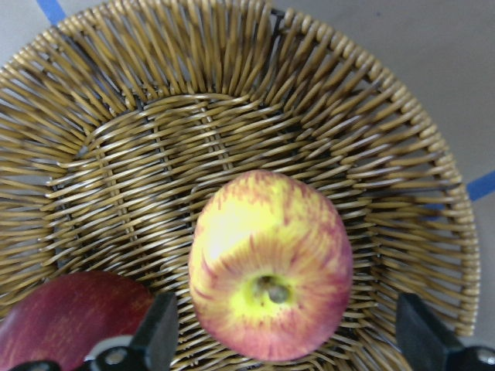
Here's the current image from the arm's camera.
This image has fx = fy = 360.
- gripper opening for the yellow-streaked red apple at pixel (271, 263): 70 millimeters
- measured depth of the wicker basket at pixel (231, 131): 191 millimeters
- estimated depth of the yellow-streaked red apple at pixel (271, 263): 141 millimeters
